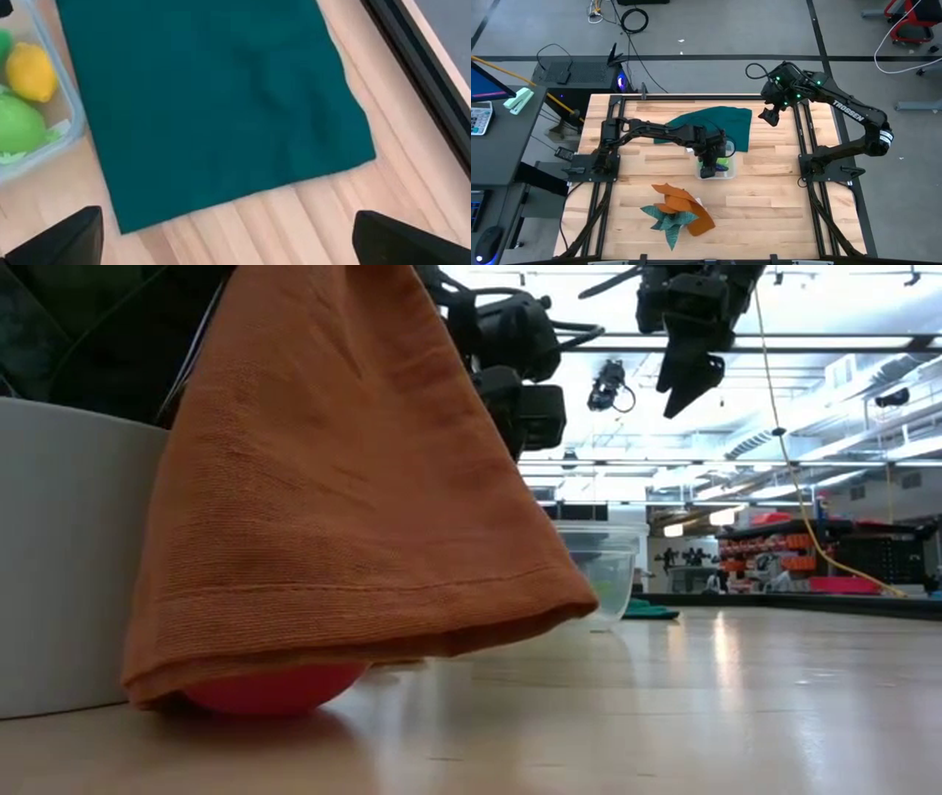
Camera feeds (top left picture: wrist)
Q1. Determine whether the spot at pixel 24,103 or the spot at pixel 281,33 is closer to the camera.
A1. spot at pixel 24,103

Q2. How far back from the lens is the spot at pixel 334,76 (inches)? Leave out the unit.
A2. 14.3

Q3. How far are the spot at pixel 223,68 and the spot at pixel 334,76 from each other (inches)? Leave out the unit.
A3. 3.8

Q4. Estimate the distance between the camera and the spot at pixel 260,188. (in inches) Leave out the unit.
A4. 13.6

